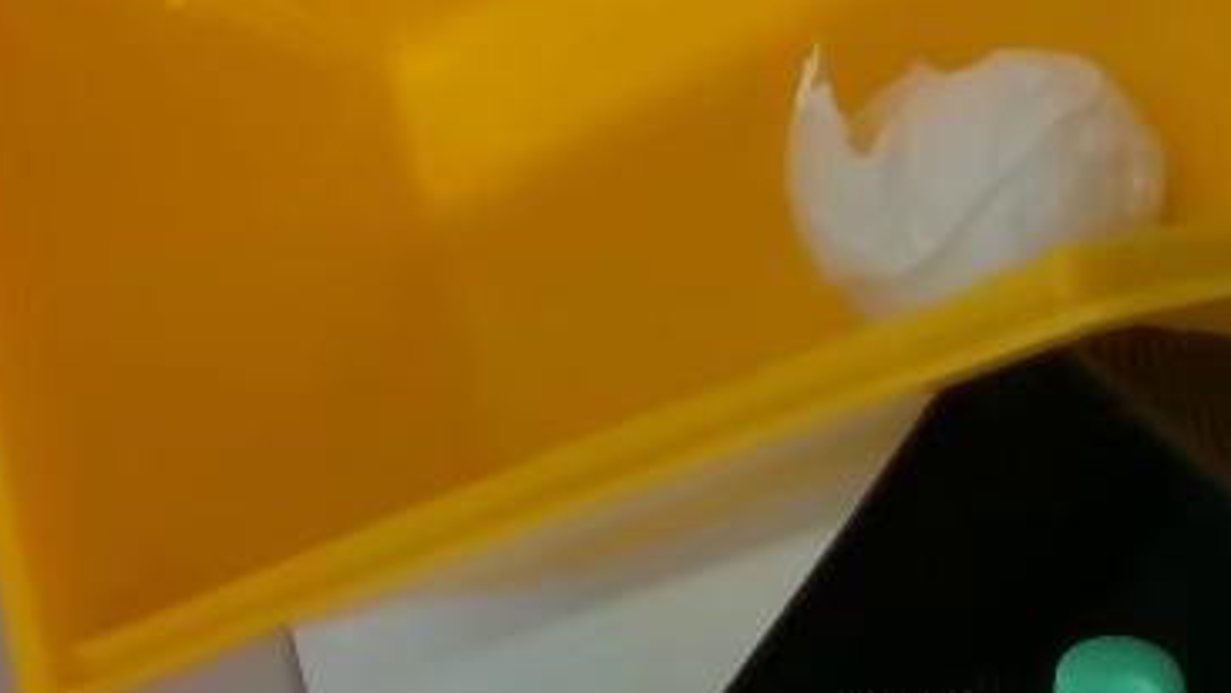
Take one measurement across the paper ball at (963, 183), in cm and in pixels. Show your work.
True size ≈ 5.6 cm
Edges: (788, 183), (1165, 183)
Size in the image = 1165 − 788 = 377 px
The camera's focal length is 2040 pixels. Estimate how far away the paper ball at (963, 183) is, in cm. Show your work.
Distance = focal length × true size ÷ size in the image = 2040 × 5.6 ÷ 377 = 30.3 cm
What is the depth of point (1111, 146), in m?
0.30
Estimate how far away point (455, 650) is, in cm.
42.6
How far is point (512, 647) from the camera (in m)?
0.42
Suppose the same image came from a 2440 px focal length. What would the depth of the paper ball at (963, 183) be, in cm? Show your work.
Distance = focal length × true size ÷ size in the image = 2440 × 5.6 ÷ 377 = 36.2 cm
